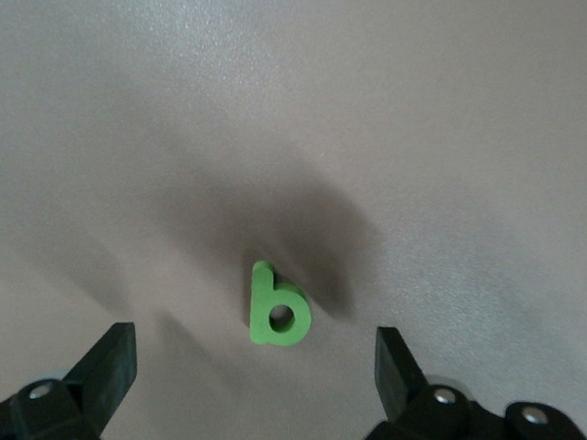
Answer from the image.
the green letter at x=268, y=295 relative to gripper - 0.5cm right, 2.2cm up, 0.1cm back
